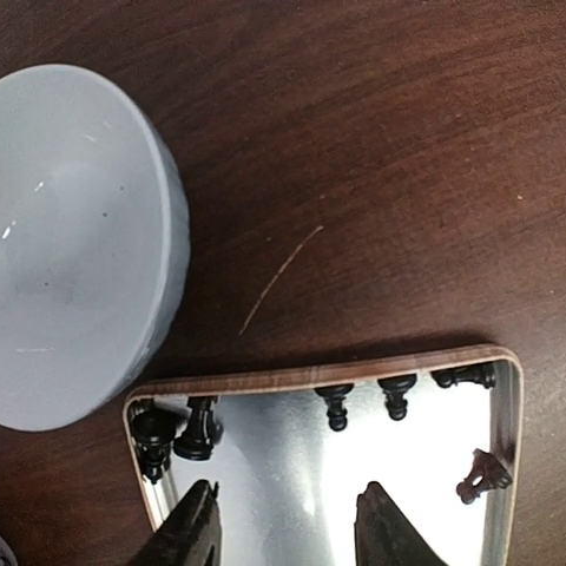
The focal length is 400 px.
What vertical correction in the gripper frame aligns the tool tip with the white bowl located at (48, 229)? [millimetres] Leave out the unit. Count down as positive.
-50
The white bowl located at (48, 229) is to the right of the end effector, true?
no
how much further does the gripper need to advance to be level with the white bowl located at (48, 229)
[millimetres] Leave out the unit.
88
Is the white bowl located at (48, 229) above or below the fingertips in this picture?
above
